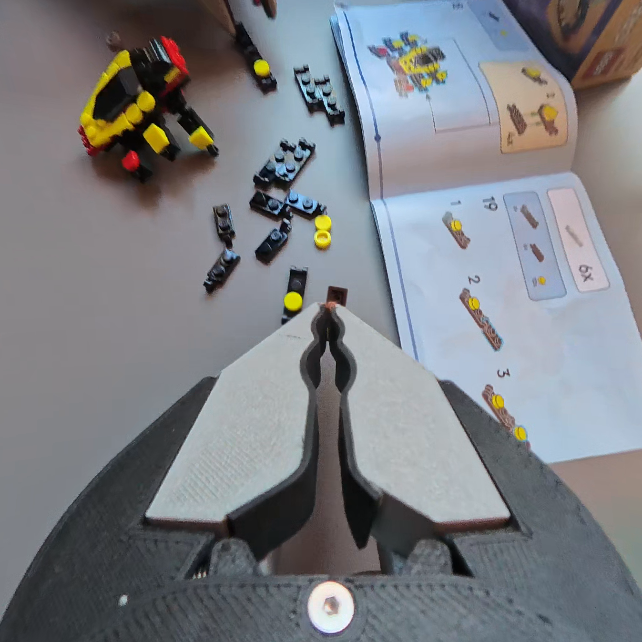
Give me the range from the camera to the spot at (329, 381).
16.5 centimeters
Give me the range from the camera to the spot at (315, 80).
21.7 centimeters
Give me the range from the camera to the spot at (611, 289).
17.1 centimeters
Give me the range from the camera to the spot at (478, 58).
20.4 centimeters
Give me the range from the camera to the spot at (430, 170).
19.1 centimeters
